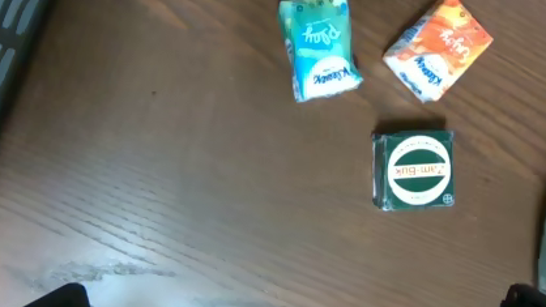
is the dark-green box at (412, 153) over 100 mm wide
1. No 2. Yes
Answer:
1
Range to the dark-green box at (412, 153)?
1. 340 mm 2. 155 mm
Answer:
1
